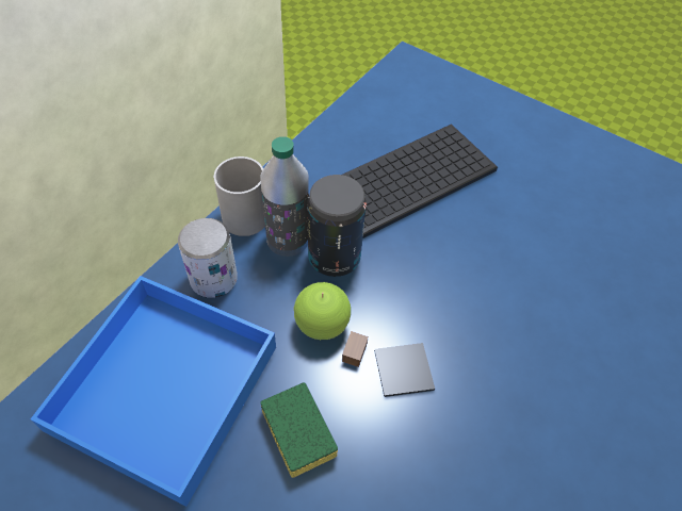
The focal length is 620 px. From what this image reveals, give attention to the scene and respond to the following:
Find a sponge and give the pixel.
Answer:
[298, 429]

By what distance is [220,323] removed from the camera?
2.939 feet

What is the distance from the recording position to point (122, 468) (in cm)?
75.2

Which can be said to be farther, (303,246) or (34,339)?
(34,339)

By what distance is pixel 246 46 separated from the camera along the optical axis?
4.775 feet

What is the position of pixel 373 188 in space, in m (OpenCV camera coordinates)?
(0.055, -0.114, 1.054)

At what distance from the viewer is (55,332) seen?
1398 mm

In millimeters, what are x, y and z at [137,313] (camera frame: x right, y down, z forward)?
(-304, 87, 912)

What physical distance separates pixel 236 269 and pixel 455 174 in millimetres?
419

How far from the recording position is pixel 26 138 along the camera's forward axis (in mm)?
1065

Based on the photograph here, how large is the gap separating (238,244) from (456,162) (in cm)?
41.1

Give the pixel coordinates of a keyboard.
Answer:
(418, 176)

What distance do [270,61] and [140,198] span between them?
48.8 centimetres

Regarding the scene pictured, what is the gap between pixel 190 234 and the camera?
34.16 inches

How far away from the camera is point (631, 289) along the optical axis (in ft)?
3.192

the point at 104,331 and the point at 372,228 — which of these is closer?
the point at 104,331

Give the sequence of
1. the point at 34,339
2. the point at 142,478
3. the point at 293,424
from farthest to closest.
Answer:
the point at 34,339 → the point at 293,424 → the point at 142,478

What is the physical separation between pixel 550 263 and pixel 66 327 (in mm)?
1076

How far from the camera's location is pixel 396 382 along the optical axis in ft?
2.822

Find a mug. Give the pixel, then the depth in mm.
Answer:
(241,204), 943 mm

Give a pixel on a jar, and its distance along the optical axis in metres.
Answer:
(336, 225), 0.857 metres
